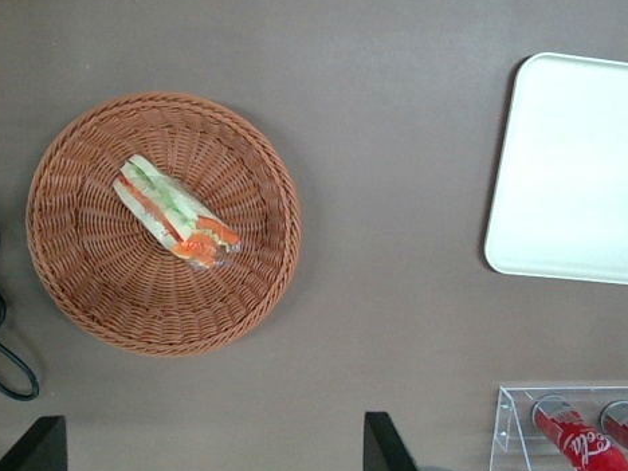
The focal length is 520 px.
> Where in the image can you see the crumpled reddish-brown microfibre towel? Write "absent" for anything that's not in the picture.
absent
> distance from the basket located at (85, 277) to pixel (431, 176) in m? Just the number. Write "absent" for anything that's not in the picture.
0.422
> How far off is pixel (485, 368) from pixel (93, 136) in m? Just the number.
0.557
